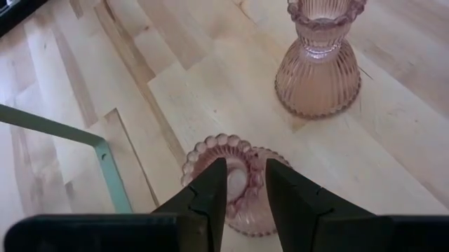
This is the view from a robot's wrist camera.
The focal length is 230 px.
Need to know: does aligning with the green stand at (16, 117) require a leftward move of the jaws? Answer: Yep
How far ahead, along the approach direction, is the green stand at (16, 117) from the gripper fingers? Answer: Around 6.7 cm
